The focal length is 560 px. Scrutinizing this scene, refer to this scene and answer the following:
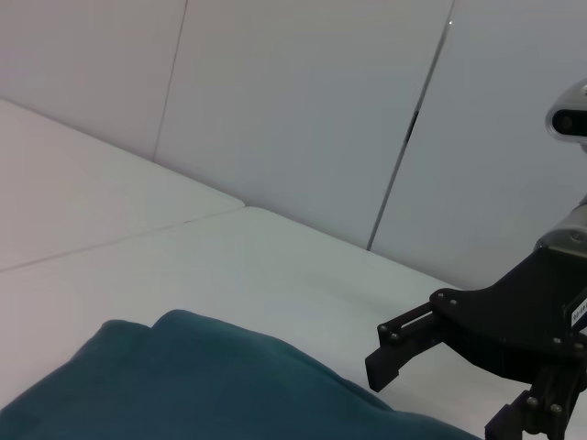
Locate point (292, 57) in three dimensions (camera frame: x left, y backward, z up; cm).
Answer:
(-0.7, -77.8, 23.2)

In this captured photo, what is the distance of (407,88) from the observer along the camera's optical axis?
0.720m

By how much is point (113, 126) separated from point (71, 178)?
243 millimetres

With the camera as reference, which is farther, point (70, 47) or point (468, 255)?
point (70, 47)

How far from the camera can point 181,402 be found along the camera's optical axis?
13.42 inches

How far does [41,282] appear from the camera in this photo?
0.442 metres

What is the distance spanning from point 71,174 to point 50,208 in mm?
137

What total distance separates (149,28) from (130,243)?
0.441 meters

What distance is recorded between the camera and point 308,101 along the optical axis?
2.551ft

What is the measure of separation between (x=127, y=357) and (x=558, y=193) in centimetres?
53.4

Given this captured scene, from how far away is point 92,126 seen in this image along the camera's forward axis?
94.1cm

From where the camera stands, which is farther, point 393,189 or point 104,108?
point 104,108

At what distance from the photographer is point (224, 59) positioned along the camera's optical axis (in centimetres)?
82.2

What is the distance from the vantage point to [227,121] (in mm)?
835

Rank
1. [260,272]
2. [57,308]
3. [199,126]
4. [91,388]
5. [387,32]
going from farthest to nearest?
[199,126], [387,32], [260,272], [57,308], [91,388]

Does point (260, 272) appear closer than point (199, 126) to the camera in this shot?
Yes

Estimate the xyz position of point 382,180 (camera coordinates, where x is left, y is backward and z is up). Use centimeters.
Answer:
(-12.7, -75.3, 5.9)

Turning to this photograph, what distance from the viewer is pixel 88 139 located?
915 millimetres

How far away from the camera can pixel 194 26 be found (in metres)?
0.833

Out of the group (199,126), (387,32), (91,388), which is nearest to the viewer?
(91,388)

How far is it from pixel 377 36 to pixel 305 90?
11.8 cm

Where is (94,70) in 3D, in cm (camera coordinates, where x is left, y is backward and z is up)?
(31.6, -92.0, 25.1)

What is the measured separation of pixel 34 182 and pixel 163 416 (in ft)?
1.392
